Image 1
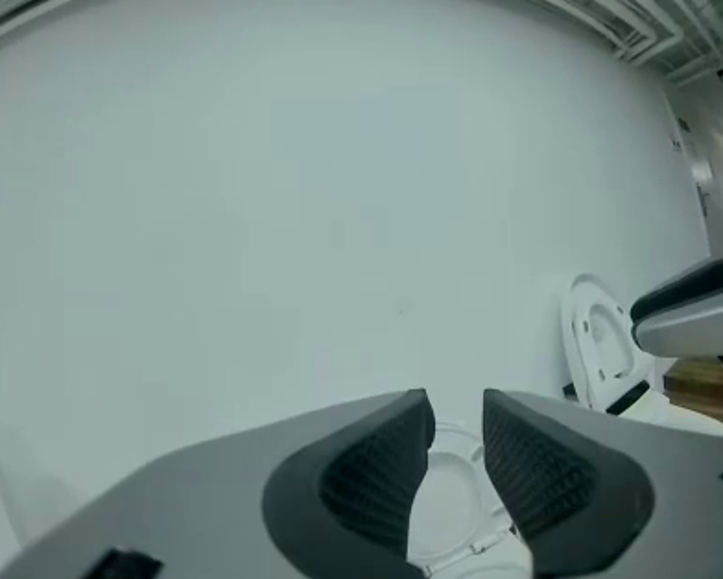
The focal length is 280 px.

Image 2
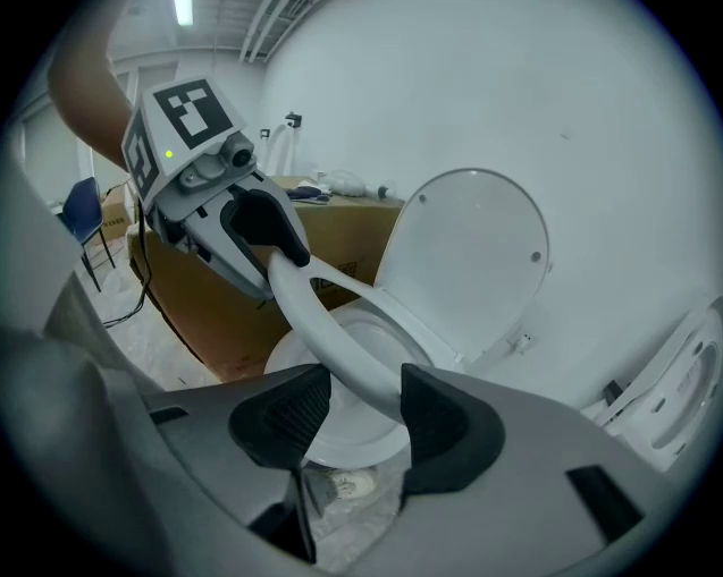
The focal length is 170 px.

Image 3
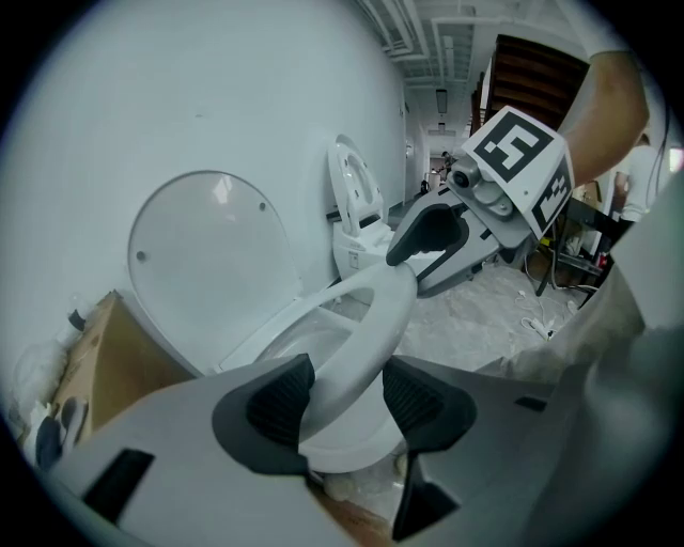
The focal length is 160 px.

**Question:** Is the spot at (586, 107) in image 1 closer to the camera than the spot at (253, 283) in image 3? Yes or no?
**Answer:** no

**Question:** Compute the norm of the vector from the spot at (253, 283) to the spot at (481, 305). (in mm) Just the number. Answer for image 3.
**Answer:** 1351

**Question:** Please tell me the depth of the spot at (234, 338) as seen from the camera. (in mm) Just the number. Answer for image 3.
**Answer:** 329

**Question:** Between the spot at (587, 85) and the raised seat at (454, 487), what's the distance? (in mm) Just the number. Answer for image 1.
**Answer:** 2066

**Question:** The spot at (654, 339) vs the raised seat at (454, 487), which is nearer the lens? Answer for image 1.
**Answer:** spot at (654, 339)

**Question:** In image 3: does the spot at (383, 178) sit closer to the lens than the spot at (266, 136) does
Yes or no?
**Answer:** no

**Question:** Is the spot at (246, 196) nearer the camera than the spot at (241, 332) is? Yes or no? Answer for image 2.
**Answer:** yes

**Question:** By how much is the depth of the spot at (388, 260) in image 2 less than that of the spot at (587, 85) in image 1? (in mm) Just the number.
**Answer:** 528

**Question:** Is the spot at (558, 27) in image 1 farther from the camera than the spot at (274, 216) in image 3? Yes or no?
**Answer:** yes

